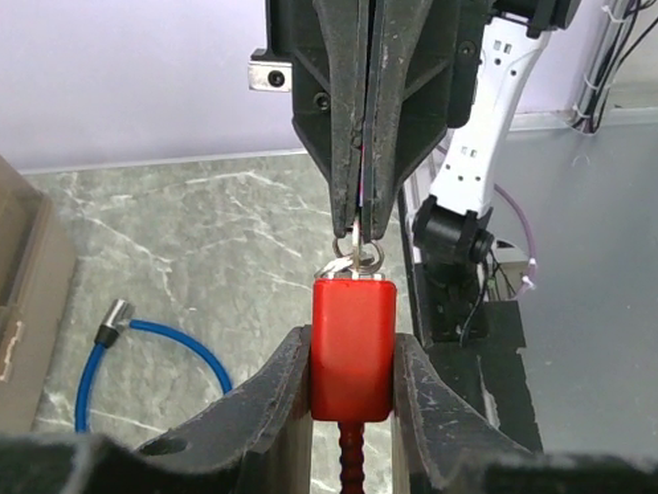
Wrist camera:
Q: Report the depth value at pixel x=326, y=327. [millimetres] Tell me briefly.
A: The distance between the lens and pixel x=326, y=327 is 122 millimetres.
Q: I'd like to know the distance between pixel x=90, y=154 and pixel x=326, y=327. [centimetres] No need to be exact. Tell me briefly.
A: Taking depth into account, pixel x=90, y=154 and pixel x=326, y=327 are 93 centimetres apart.
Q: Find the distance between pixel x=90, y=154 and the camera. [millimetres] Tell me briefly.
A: The camera is separated from pixel x=90, y=154 by 959 millimetres.
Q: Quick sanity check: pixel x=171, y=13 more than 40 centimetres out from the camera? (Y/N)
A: Y
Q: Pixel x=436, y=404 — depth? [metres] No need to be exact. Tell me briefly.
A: Seen from the camera, pixel x=436, y=404 lies at a depth of 0.09 metres.
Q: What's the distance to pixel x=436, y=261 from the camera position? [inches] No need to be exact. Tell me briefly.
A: The z-distance from the camera to pixel x=436, y=261 is 27 inches.
